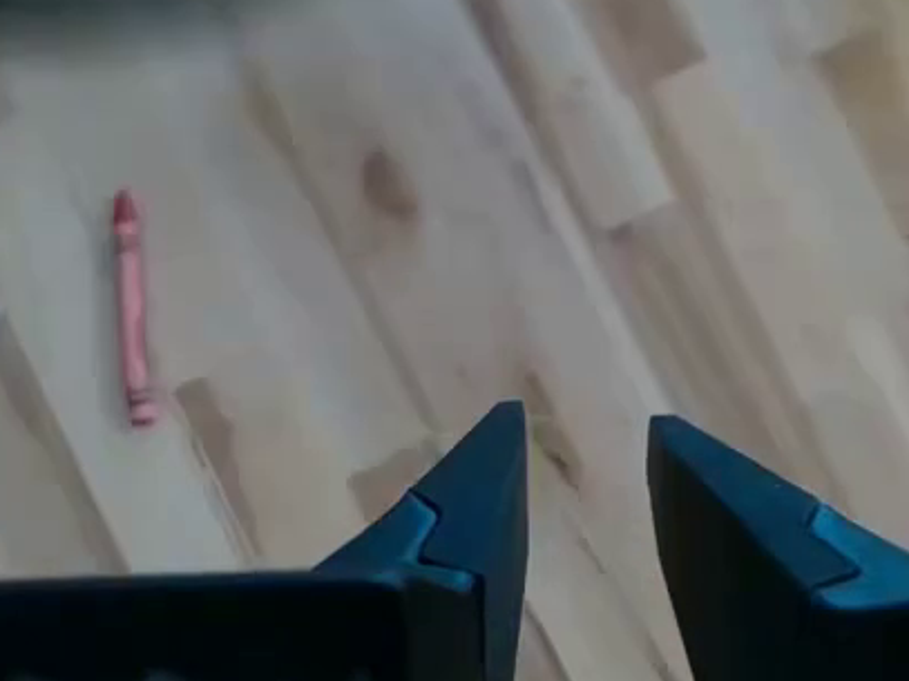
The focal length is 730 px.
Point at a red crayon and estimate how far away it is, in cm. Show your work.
Location: (126, 210)
Endpoints: (120, 191), (142, 424)
Span in the image = √((142 - 120)² + (424 - 191)²) = 234 px
True span ≈ 9.3 cm
Depth = focal length × true span / span in the image = 730 × 9.3 / 234 = 29.0 cm
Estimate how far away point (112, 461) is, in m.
0.282
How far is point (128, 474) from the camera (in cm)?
28.3
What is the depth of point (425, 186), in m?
0.304
